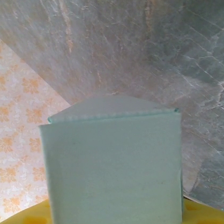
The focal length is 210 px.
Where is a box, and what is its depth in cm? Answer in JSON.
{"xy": [115, 182], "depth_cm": 6.1}
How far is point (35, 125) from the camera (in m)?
0.658
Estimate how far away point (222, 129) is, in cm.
17.7
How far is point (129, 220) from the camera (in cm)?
6.3
